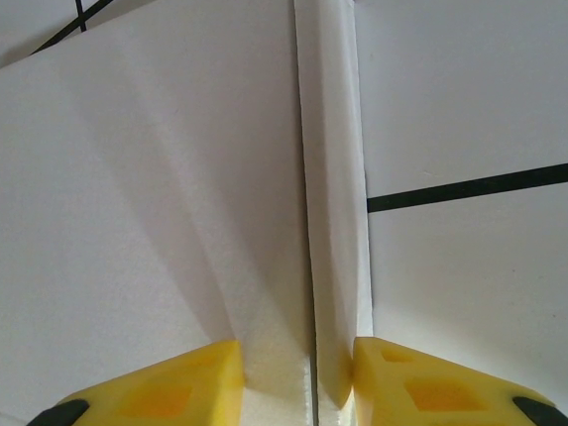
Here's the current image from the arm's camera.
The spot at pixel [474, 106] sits ninety millimetres from the camera.
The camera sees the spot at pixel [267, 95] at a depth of one hundred one millimetres.
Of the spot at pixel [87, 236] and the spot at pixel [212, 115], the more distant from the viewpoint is the spot at pixel [87, 236].
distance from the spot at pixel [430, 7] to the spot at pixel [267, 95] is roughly forty-five millimetres
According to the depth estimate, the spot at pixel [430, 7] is ninety-three millimetres from the camera.
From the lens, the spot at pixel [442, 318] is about ninety-nine millimetres away.
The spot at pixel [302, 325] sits ninety-seven millimetres from the camera.
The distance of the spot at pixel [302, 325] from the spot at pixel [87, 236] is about eighty-five millimetres.
